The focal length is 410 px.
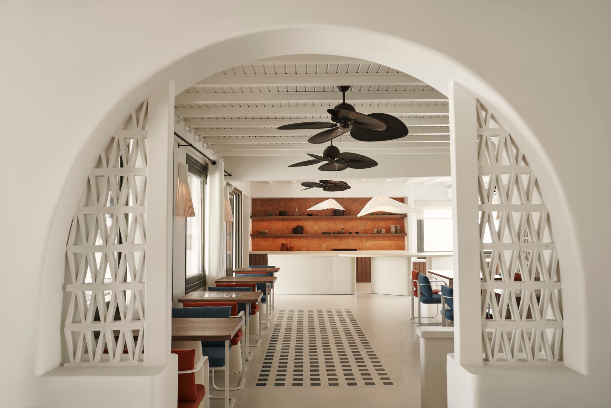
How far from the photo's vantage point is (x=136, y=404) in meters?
2.05

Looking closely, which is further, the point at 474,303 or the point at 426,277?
the point at 426,277

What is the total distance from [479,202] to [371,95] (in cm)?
238

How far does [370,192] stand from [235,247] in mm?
4232

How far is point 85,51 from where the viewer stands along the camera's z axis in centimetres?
215

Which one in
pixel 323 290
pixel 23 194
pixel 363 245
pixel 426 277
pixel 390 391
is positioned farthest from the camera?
pixel 363 245

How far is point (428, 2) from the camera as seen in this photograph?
216cm

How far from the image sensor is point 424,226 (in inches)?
464

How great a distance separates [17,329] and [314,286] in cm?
813

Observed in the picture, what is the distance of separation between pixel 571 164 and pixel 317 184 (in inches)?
182

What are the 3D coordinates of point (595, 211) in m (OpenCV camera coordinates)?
(1.49, 0.04, 2.12)

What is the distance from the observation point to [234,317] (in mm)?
3809

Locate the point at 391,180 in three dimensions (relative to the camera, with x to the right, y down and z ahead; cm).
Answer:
(228, -62, 1099)

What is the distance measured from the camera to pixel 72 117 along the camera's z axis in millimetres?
2121

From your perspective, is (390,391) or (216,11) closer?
(216,11)

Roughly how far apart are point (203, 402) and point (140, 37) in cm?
238

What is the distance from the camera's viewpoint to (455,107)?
2283 mm

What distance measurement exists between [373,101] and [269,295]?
161 inches

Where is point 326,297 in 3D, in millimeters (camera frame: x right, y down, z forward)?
(491, 2163, 9609)

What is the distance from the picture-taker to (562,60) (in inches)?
85.8

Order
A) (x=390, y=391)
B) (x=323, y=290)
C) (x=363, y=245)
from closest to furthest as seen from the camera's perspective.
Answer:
(x=390, y=391) < (x=323, y=290) < (x=363, y=245)

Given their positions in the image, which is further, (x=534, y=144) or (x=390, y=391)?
(x=390, y=391)

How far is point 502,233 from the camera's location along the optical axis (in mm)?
2297
